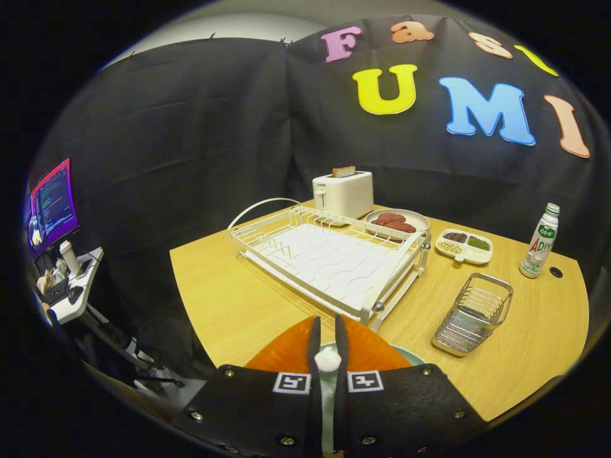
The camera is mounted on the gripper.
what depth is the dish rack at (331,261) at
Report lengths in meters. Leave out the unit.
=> 0.43
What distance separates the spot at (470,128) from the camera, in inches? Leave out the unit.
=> 18
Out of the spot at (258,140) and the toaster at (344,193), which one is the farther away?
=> spot at (258,140)
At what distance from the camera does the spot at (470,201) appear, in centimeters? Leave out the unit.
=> 57
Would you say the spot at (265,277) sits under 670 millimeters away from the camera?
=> Yes.
